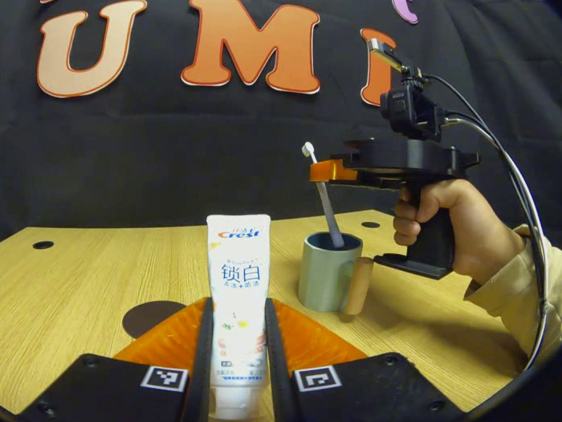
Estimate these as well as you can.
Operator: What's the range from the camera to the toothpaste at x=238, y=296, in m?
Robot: Estimated at 0.127 m.
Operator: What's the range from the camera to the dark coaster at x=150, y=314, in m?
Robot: Estimated at 0.289 m.
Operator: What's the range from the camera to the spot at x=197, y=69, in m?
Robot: Estimated at 0.518 m.
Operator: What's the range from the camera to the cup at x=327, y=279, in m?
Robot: Estimated at 0.324 m.
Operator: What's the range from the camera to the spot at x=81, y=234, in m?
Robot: Estimated at 0.512 m.
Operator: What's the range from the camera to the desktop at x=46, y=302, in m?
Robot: Estimated at 0.235 m.
